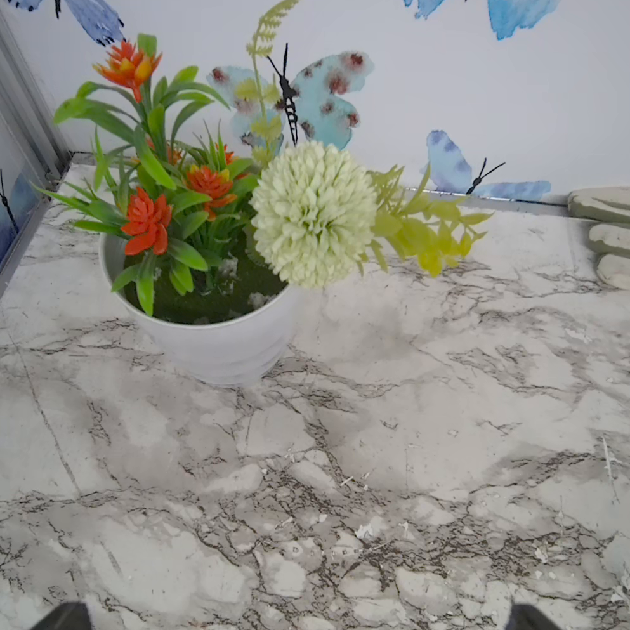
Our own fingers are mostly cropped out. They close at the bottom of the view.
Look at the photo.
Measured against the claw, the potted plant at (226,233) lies left.
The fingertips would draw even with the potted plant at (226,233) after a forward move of 17.4 cm.
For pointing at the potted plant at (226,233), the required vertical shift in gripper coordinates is up.
